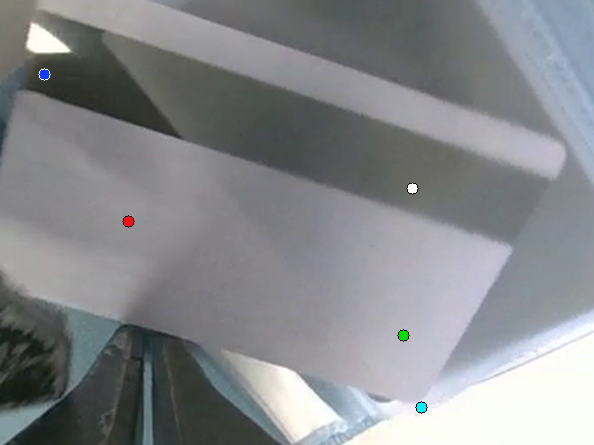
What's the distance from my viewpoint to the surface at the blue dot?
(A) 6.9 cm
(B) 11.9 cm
B
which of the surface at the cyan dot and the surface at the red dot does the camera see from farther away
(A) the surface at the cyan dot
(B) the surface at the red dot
A
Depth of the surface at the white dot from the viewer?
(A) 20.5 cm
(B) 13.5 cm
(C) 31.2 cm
B
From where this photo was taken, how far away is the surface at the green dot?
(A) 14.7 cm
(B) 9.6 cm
A
